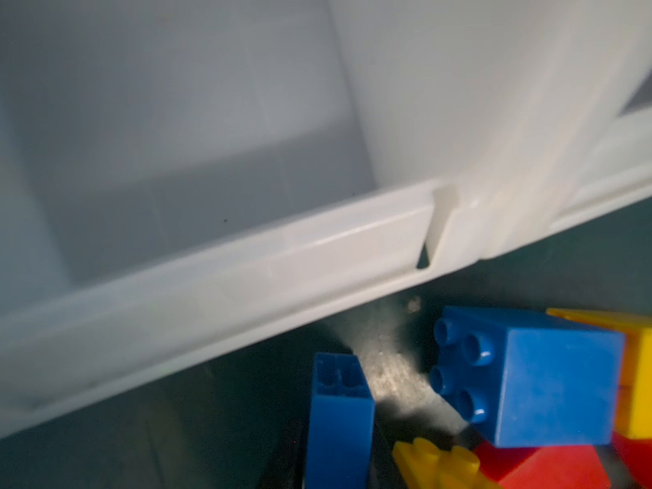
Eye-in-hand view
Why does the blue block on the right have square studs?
Its studs are actually round, not square.

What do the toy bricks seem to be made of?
Plastic

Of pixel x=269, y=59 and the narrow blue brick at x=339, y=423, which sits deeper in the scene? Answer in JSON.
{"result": "pixel x=269, y=59"}

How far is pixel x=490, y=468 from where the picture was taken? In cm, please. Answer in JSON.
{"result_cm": 9.8}

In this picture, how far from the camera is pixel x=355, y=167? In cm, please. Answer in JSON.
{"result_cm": 9.5}

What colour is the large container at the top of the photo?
White

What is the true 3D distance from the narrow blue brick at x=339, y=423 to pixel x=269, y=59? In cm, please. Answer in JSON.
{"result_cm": 10.2}

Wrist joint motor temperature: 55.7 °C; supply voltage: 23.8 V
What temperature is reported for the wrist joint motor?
The wrist joint motor is reported at 55.7 °C.

